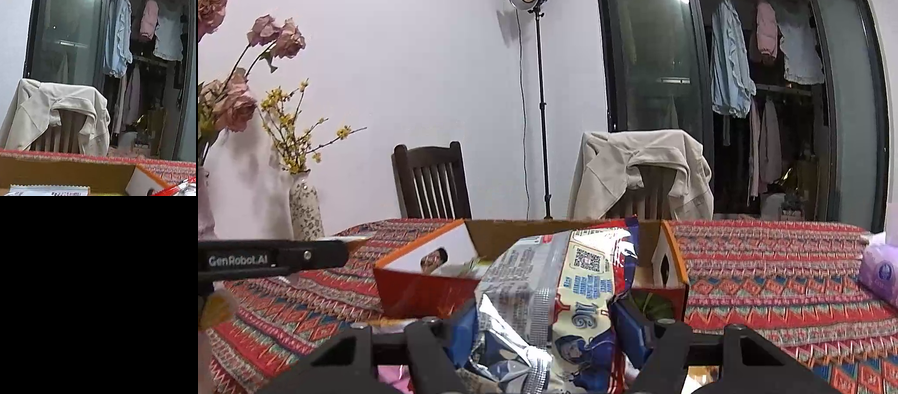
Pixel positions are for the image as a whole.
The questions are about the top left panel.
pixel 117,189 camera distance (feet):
1.7
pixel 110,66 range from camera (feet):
9.2
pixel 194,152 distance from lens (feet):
9.0
